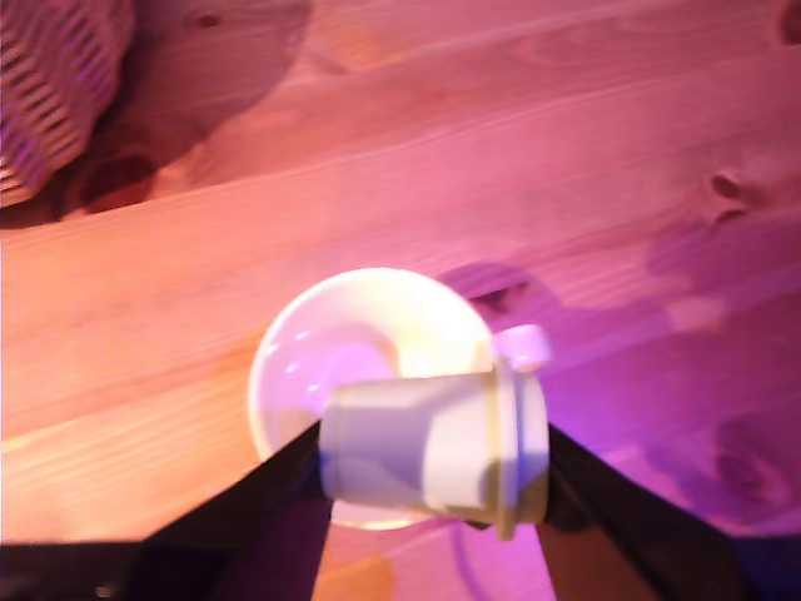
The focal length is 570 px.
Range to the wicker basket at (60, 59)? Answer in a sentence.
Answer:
Seen from the camera, the wicker basket at (60, 59) lies at a depth of 0.222 m.
